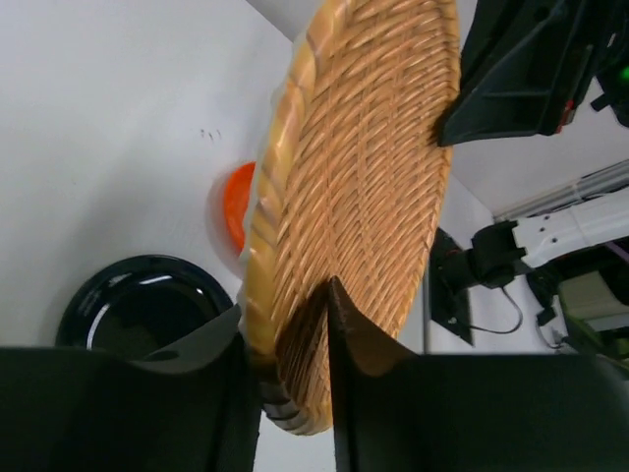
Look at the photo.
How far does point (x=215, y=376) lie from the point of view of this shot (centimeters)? roughly 7.3cm
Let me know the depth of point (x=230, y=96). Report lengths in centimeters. roughly 49.7cm
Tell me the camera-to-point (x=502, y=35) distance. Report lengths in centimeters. roughly 20.7cm
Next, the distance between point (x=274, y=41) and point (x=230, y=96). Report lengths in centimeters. roughly 17.8cm
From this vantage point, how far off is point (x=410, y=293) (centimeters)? roughly 22.6cm
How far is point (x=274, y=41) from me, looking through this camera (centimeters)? roughly 61.0cm
